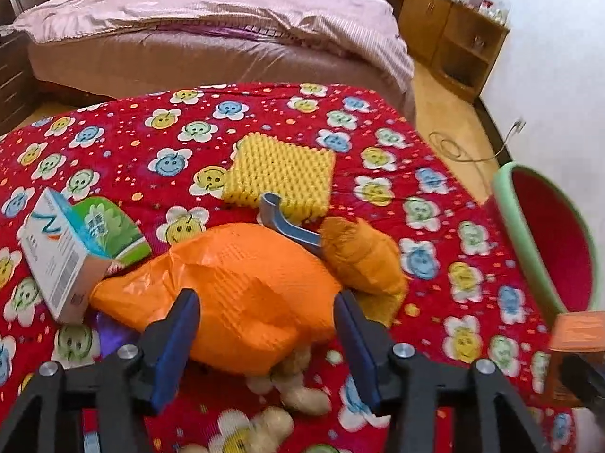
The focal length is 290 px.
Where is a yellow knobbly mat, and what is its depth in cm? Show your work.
Pixel: (283, 173)
Edges: (230, 166), (331, 191)
Size in the image = √((331 - 230)² + (191 - 166)²) = 104 px
True size ≈ 7.9 cm
Distance = focal length × true size / size in the image = 290 × 7.9 / 104 = 22.0 cm
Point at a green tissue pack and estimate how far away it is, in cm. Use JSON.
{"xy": [113, 230], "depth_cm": 16.6}
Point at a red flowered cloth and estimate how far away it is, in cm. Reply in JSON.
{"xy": [160, 145], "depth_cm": 25.4}
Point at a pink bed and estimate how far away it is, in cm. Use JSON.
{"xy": [203, 27], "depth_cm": 79.9}
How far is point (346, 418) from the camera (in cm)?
13.0
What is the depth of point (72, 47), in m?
0.907
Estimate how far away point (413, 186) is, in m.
0.252
